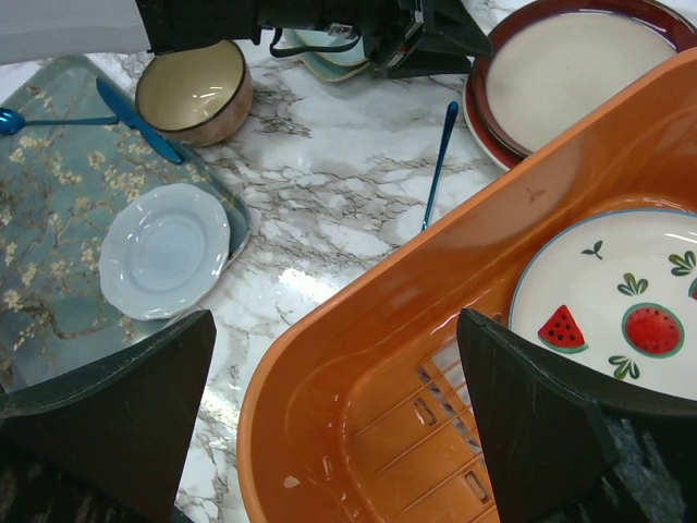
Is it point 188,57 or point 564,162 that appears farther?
point 188,57

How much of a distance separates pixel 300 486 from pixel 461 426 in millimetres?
143

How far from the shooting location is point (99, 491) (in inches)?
3.22

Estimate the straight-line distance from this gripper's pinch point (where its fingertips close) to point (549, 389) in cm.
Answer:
8.2

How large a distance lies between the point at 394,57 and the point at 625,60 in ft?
0.729

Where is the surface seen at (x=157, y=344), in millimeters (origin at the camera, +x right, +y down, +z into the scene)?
(-50, 21, 109)

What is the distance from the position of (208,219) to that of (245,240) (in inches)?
1.90

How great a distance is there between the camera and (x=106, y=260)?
44.8 centimetres

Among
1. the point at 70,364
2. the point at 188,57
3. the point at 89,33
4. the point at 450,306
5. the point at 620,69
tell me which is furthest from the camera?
the point at 188,57

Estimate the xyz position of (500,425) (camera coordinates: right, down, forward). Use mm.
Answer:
(37, 40, 106)

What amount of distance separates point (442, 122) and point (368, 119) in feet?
0.264

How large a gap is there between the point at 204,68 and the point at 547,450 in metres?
0.531

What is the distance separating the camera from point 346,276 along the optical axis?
1.356ft

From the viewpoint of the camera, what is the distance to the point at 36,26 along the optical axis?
267 millimetres

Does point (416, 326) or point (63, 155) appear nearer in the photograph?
point (416, 326)

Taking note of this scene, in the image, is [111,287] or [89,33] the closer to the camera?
[89,33]

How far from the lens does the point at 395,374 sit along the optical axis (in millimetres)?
352

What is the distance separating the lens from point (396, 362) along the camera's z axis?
1.163 ft

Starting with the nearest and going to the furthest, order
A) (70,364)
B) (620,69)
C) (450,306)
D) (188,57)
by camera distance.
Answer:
(450,306) → (620,69) → (70,364) → (188,57)

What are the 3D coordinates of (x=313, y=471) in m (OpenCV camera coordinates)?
(-0.025, 0.133, 0.273)

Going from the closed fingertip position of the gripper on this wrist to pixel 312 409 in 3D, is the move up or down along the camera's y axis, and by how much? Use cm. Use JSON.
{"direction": "down", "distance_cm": 7.8}

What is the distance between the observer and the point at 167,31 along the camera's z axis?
0.955 ft

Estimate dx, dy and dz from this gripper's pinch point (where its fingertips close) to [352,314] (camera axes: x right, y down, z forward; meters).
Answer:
(0.007, 0.010, 0.100)

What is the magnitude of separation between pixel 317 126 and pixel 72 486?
1.477ft

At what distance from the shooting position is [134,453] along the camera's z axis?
0.095 metres

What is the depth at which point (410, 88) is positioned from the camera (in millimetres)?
472

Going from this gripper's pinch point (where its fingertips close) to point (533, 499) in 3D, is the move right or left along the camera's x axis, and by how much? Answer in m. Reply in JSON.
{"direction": "right", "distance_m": 0.044}
